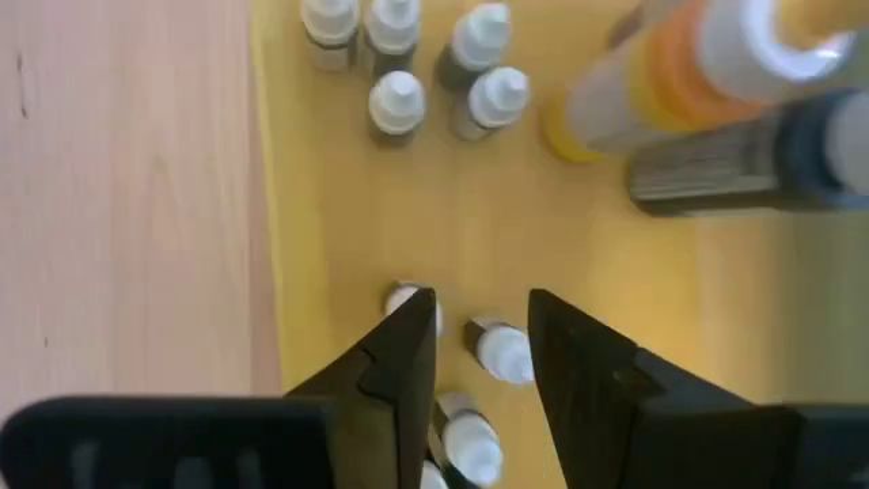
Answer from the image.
Question: To bring the white-capped bottle @ (333, 27) toward the small bottle @ (490, 109), should the gripper drag it leftward in the image?
Answer: No

Question: If the image were rotated 180 degrees in its own plane, which side of the white-capped bottle @ (333, 27) would the small bottle @ (490, 109) be on, left or right?
Answer: Left

